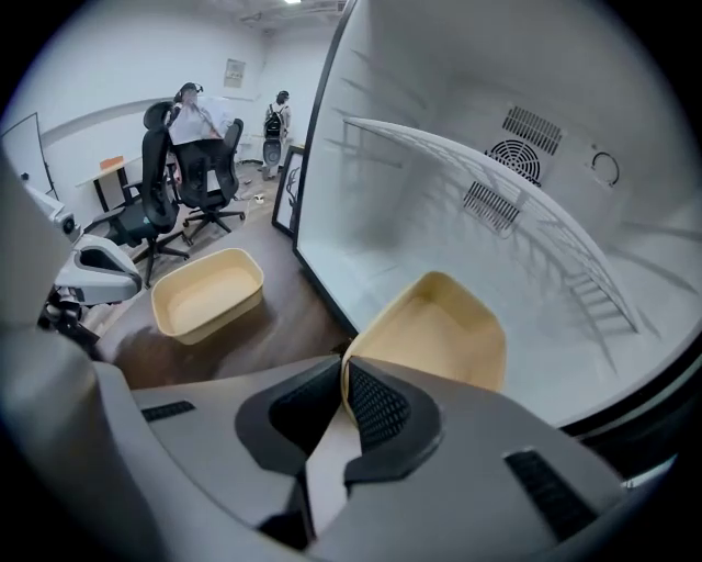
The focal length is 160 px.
- What's the difference between how far the spot at pixel (281,283) is and how far the spot at pixel (214,362) is from the camera?
Options: 25.3 cm | 12.4 cm | 51.8 cm | 6.0 cm
- 12.4 cm
- How far back from the lens is the container at (440,328)?
Options: 8.3 cm | 15.4 cm | 53.5 cm | 28.7 cm
- 15.4 cm
- From the camera's viewpoint, is the spot at pixel (464,138) closer in than the spot at pixel (454,343)?
Options: No | Yes
- No
- How far from the camera would you say the spot at pixel (205,285) is?
Options: 9.3 cm | 14.8 cm | 23.7 cm
- 23.7 cm
- depth of the spot at pixel (327,377)
Options: 4.5 cm | 19.8 cm | 9.4 cm | 41.5 cm
- 9.4 cm
- Say the depth of the spot at pixel (405,247).
Options: 35.0 cm | 76.0 cm
- 35.0 cm
